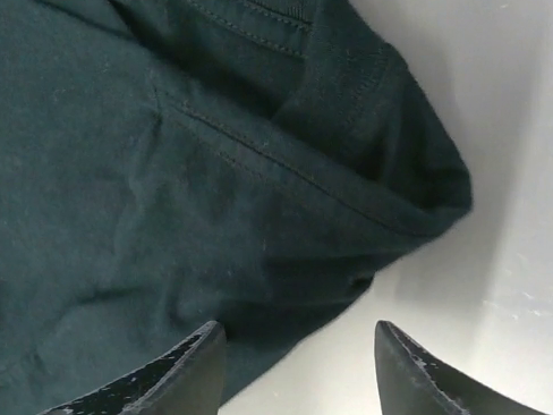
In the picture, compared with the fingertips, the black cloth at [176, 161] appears higher.
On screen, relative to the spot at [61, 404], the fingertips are higher.
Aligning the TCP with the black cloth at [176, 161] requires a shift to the left.
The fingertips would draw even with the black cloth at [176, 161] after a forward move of 3.8cm.
